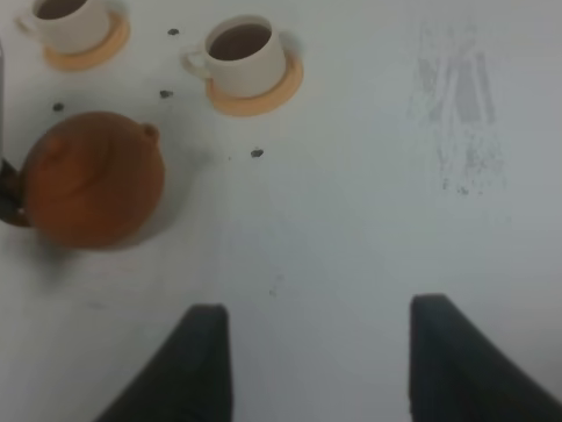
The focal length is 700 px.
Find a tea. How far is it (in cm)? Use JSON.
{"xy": [242, 42], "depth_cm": 50.9}
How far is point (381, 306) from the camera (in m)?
0.385
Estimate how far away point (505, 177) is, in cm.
42.3
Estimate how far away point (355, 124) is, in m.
0.476
